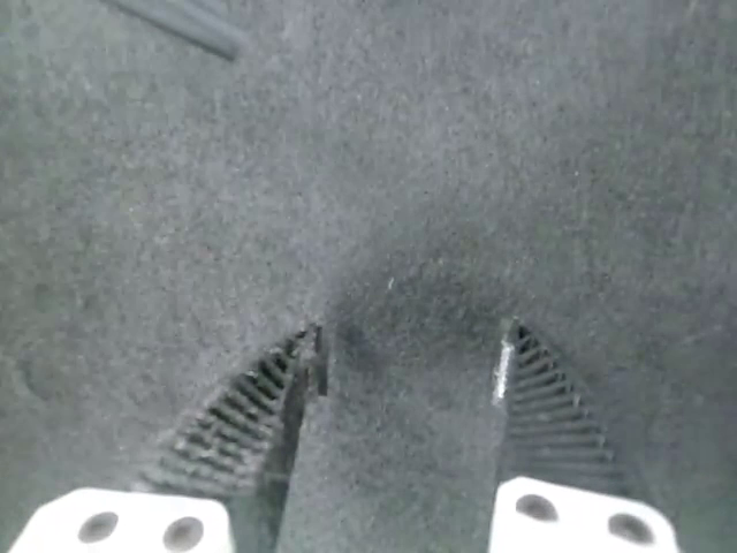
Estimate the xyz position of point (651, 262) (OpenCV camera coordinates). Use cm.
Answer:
(6.8, -0.1, 12.4)

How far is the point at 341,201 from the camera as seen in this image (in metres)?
0.125

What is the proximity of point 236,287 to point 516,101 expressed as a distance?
0.260 ft

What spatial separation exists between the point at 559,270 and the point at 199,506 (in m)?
0.093

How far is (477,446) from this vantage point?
0.134 metres

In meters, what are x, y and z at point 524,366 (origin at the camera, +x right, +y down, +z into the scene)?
(0.034, 0.021, 0.110)

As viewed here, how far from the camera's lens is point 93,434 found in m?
0.139

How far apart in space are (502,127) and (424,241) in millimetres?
31

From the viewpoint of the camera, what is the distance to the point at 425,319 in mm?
129

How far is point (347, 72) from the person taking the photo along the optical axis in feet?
0.393

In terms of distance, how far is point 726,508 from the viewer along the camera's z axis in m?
0.132

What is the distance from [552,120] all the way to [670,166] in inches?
1.14

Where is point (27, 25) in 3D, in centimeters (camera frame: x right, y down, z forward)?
(-7.9, -5.8, 12.4)

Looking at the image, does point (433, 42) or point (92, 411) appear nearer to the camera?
point (433, 42)

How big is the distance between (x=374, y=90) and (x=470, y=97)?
2.2 centimetres

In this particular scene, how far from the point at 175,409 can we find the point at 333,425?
1.62 inches

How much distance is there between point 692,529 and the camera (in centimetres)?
13.4

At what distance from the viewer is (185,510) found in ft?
0.237

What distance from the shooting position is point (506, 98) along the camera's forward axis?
0.119 meters
